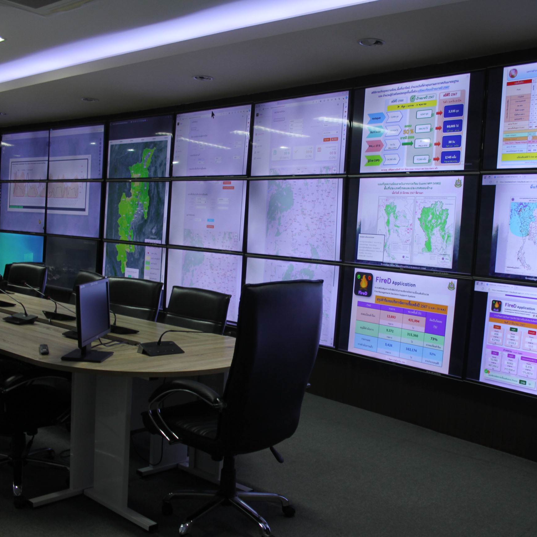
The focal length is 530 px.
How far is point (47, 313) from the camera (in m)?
3.578
